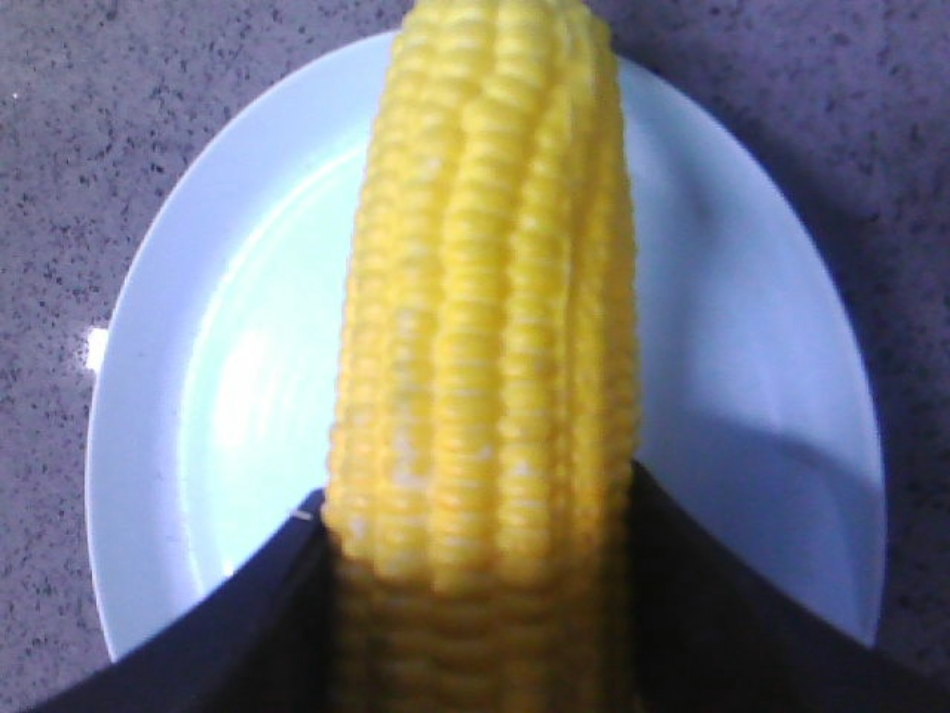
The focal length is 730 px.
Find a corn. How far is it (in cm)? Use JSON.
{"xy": [483, 441], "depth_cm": 8.9}
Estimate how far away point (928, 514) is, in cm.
12.1
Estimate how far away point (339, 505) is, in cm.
9.5
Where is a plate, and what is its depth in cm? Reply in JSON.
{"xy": [213, 404], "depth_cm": 19.8}
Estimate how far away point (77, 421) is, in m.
0.231
